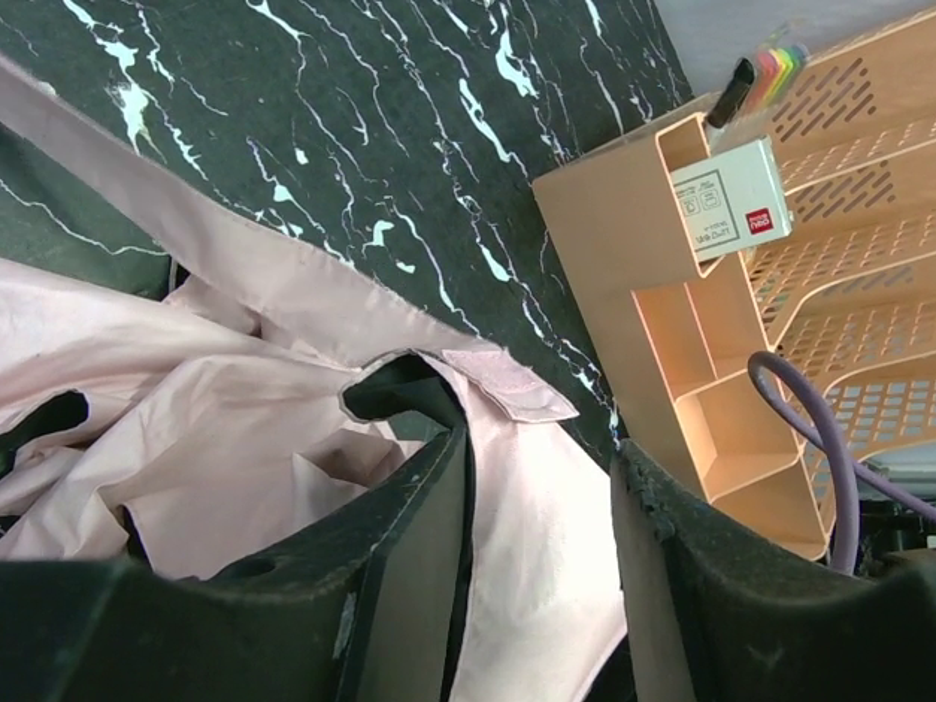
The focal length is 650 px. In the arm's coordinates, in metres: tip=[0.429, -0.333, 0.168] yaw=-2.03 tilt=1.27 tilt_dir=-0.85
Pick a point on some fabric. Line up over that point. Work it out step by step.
Fabric: at (218, 444)
Spot straight below the gripper: (298, 458)
Gap right in the picture: about -0.022 m
Gap up in the picture: about 0.004 m
Picture right, in the arm's axes = (cos(yaw), sin(yaw)) = (cos(-2.03), sin(-2.03)) = (-0.443, -0.896)
Picture up, in the arm's axes = (-sin(yaw), cos(yaw)) = (0.896, -0.443)
Move = gap right * picture right + gap up * picture up = -0.022 * (-0.443, -0.896) + 0.004 * (0.896, -0.443) = (0.013, 0.018) m
Goal = tip + move = (0.429, -0.333) + (0.013, 0.018) = (0.442, -0.315) m
Distance to move = sqrt(0.013^2 + 0.018^2) = 0.022 m
Lined up before moving (within 0.02 m)? 0.022 >= 0.02, so no
